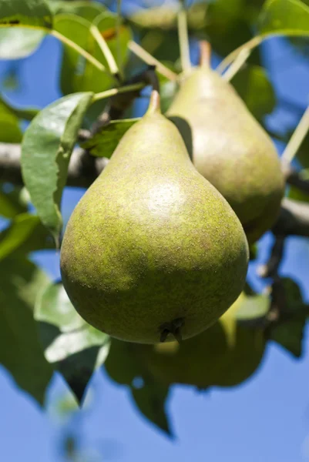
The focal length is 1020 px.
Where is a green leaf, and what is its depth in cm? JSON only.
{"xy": [51, 154], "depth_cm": 42.5}
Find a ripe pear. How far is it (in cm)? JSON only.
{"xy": [153, 242], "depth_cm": 36.0}
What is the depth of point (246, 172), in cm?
43.2
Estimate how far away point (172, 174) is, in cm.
38.2
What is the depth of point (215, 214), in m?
0.372
